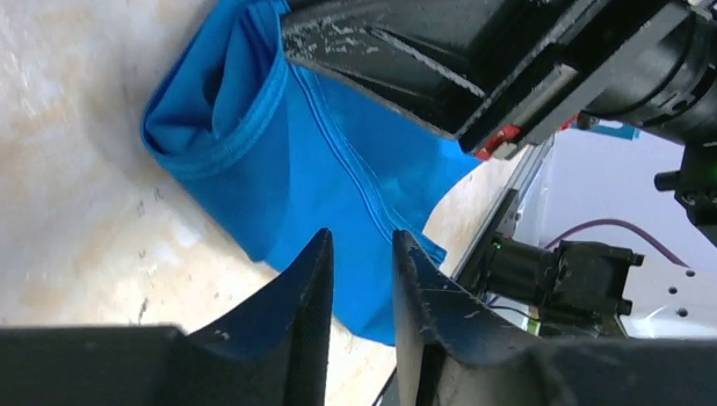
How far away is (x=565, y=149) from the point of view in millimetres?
774

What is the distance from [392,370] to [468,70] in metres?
0.288

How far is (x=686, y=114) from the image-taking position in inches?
7.79

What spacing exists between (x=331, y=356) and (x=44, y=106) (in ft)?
0.720

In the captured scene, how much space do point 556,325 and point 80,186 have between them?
0.457 meters

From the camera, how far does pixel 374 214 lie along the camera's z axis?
27.8cm

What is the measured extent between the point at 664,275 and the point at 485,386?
1.536 feet

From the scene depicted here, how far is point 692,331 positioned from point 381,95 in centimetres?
38.2

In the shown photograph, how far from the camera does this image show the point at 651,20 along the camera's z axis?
0.471 ft

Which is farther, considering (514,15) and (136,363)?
(514,15)

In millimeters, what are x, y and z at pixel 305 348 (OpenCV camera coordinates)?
(-11, 30, 104)

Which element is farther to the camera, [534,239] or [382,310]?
[534,239]

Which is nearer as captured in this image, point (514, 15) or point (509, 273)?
point (514, 15)

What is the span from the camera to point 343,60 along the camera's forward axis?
17.5 centimetres

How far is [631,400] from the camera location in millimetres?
31

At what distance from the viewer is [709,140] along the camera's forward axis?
0.722ft

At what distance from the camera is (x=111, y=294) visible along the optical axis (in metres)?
0.153

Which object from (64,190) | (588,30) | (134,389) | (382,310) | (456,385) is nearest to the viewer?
(134,389)

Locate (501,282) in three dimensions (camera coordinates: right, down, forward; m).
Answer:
(0.148, 0.082, 0.522)

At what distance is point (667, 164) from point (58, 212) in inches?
30.20

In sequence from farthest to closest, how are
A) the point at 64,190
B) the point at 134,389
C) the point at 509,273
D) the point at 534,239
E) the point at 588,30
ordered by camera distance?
1. the point at 534,239
2. the point at 509,273
3. the point at 588,30
4. the point at 64,190
5. the point at 134,389

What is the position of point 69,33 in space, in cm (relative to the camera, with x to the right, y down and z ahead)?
(-7.1, -4.2, 12.1)

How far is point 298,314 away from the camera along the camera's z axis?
91 millimetres
